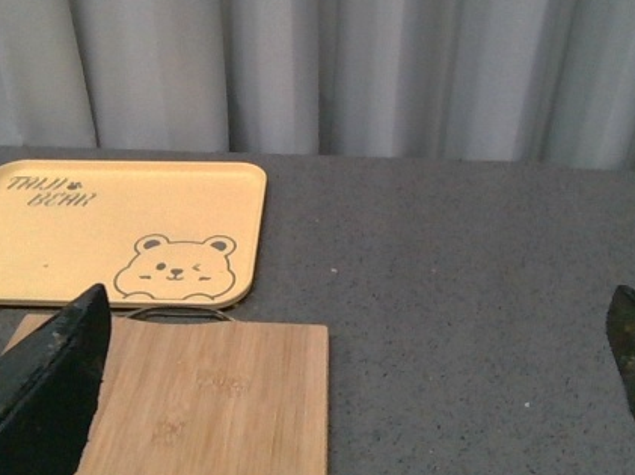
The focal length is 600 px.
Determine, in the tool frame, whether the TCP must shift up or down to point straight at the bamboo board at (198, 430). down
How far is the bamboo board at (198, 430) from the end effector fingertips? 12.6 inches
